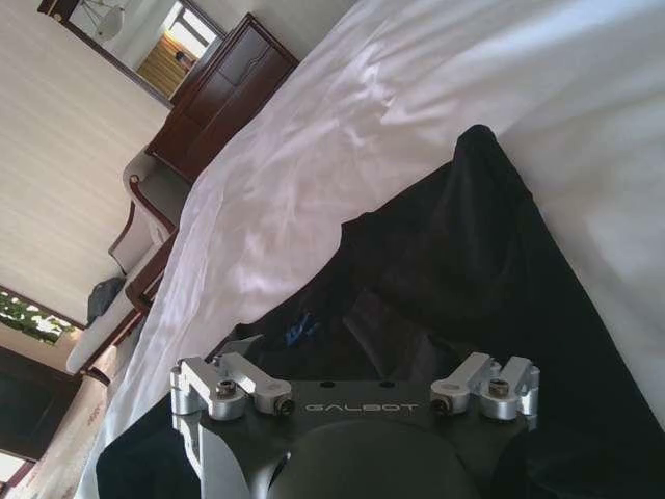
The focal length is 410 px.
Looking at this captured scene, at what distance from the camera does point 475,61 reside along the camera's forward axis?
389 mm

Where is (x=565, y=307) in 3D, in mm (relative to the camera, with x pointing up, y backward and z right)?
(-27, -201, 118)

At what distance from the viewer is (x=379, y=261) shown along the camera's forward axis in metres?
0.342

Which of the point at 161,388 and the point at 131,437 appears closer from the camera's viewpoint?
the point at 131,437

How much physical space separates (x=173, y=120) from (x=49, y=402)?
127.16 inches

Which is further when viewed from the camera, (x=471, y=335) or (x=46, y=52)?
(x=46, y=52)

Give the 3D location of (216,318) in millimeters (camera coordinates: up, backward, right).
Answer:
(-85, -520, -141)

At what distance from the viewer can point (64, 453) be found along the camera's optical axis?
3178 mm

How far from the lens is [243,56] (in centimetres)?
258.9

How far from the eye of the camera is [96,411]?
10.647 feet

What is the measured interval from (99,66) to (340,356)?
3.372m

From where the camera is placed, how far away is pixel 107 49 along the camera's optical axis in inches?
110.44

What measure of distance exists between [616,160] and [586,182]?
1.8 centimetres

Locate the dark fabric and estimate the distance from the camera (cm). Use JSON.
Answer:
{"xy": [447, 281], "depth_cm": 27.4}

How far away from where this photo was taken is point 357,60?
685 millimetres

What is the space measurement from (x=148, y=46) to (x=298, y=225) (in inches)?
120.78

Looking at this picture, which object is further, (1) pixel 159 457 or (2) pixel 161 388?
(2) pixel 161 388

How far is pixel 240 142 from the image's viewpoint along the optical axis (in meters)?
1.243
